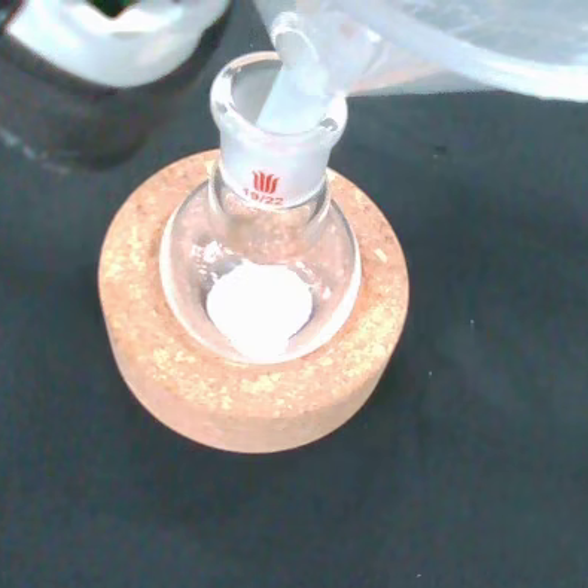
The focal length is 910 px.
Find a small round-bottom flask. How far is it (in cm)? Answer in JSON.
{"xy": [261, 264], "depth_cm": 21.6}
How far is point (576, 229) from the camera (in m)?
0.30
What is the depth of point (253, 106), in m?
0.17
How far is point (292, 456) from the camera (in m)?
0.25
